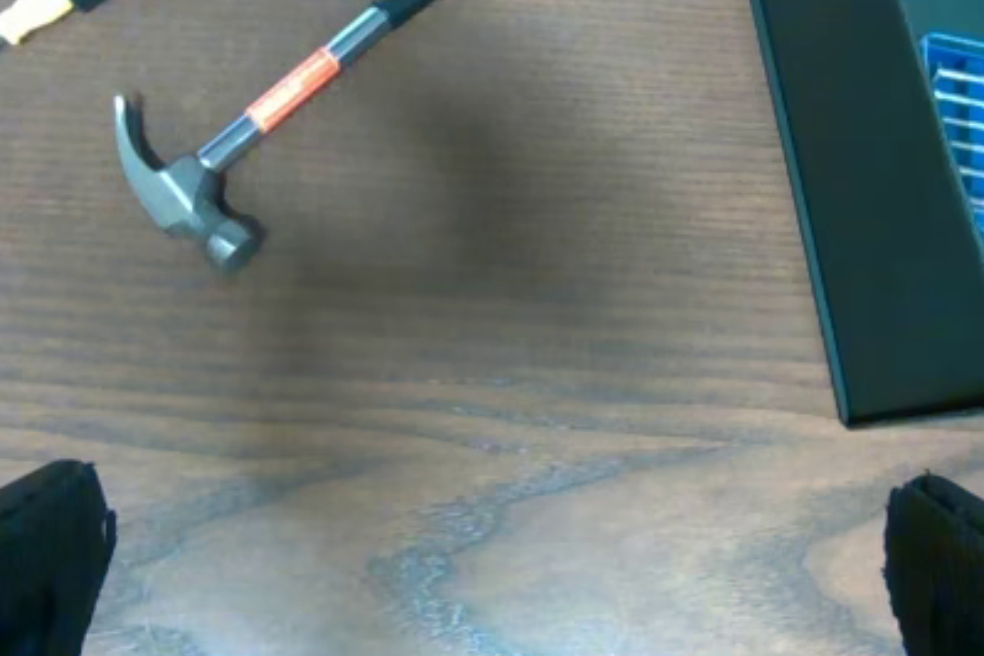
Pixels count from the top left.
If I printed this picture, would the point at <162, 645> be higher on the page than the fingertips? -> No.
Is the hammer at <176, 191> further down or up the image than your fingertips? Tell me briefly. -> The hammer at <176, 191> is further up in the image.
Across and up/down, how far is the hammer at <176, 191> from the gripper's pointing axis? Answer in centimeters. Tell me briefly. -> You'd move 10.0 centimeters left and 2.6 centimeters down.
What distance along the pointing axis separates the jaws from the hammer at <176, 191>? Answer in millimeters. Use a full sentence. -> The hammer at <176, 191> lies ahead of the gripper tips, along the gripper axis, by 156 millimeters.
